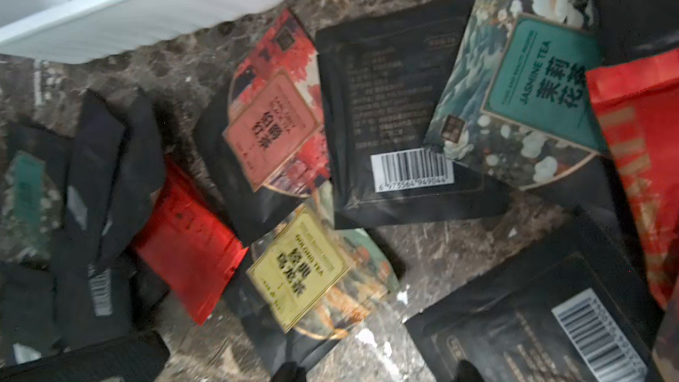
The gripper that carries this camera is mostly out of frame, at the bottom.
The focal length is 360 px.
Question: Distance from the jaw tips to the red sachet at pixel <190, 248> along the approach axis?
[1] 0.348 metres [2] 0.181 metres [3] 0.095 metres
Answer: 3

Question: does the gripper need to shift right to line up with the red sachet at pixel <190, 248>
[1] Yes [2] No
Answer: 2

